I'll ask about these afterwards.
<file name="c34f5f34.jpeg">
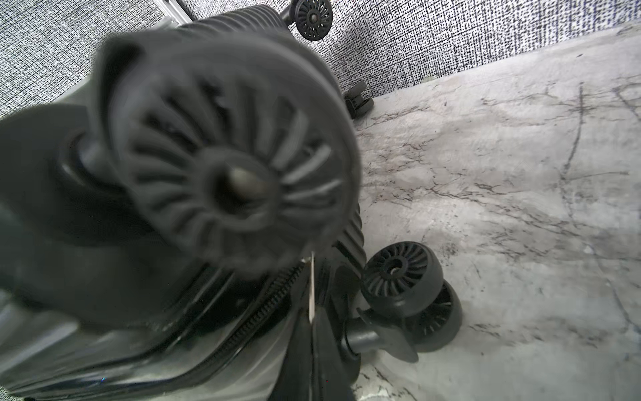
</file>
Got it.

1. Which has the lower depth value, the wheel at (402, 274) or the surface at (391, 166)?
The wheel at (402, 274).
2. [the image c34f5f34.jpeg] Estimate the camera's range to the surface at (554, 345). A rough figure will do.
0.11 metres.
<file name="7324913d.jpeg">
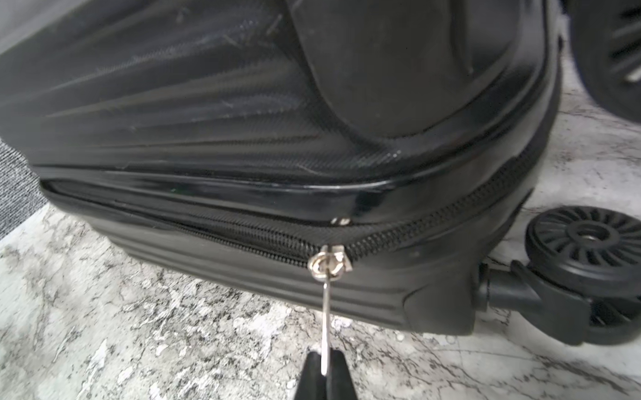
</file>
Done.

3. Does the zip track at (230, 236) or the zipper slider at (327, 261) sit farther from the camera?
The zip track.
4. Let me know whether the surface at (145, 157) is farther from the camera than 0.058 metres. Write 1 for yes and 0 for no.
1
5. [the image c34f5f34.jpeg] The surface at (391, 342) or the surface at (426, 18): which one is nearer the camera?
The surface at (391, 342).
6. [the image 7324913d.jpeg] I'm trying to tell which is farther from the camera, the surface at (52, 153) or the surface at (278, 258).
The surface at (52, 153).
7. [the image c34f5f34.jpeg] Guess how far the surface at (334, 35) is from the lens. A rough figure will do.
0.42 metres.
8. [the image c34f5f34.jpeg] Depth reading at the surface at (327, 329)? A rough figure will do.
0.07 metres.
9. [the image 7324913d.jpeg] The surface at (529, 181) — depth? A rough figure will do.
0.10 metres.
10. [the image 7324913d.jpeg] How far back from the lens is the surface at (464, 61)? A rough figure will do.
0.07 metres.
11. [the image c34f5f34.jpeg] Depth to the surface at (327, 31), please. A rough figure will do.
0.37 metres.
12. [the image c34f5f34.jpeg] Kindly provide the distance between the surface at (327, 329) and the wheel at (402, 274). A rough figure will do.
0.08 metres.
